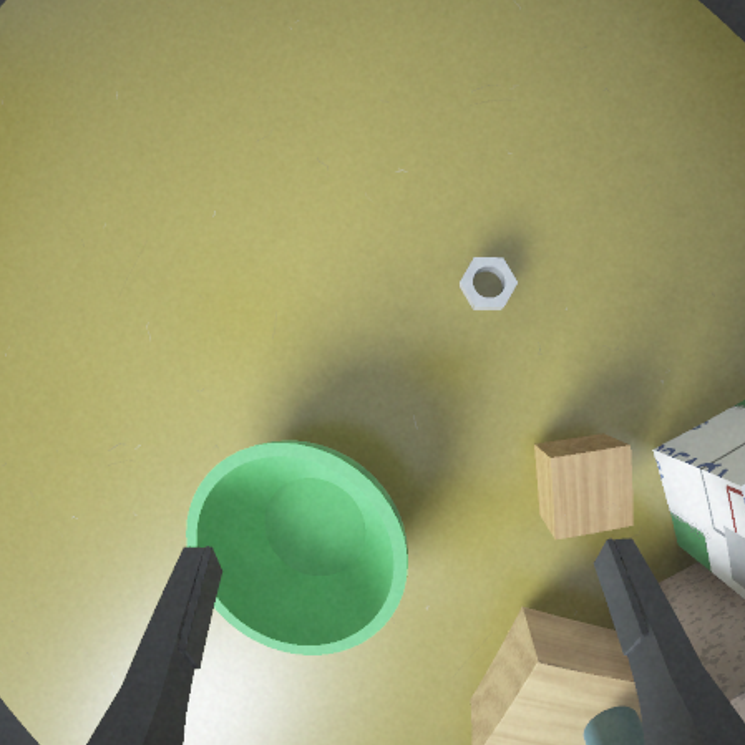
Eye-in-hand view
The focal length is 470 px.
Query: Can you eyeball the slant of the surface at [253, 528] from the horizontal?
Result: 46 degrees
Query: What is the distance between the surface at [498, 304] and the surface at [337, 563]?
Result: 13 cm
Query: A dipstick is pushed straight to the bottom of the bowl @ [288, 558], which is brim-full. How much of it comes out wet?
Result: 3 cm
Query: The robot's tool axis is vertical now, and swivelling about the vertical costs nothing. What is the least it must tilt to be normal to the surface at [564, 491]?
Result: 0 degrees
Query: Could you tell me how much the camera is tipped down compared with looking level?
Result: 81 degrees
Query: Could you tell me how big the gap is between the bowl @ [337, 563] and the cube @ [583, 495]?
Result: 5 cm
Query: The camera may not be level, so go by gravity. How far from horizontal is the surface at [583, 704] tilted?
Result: 0 degrees
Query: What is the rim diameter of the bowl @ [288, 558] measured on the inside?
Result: 8 cm
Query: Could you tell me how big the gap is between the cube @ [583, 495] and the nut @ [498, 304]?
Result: 6 cm
